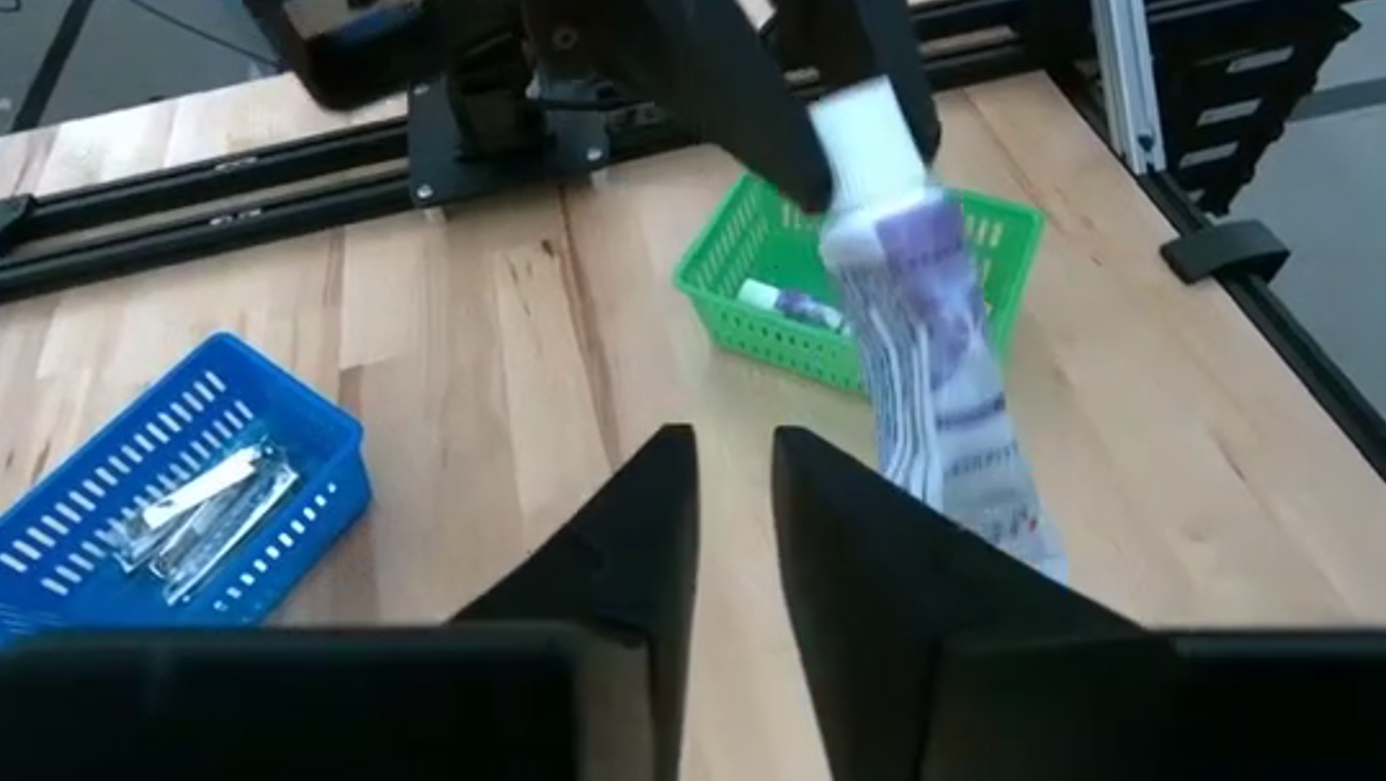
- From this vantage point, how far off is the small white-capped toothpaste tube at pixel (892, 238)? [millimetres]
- That's 130 mm.
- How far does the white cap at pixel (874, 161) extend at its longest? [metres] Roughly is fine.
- Around 0.02 m, longest side.
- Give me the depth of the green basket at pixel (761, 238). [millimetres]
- It's about 473 mm away.
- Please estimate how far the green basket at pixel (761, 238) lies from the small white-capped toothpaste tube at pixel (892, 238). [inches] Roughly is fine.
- Roughly 14 in in a straight line.
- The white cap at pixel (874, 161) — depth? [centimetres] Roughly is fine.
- The camera is 13 cm from the white cap at pixel (874, 161).
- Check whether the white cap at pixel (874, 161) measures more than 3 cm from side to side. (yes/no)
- no
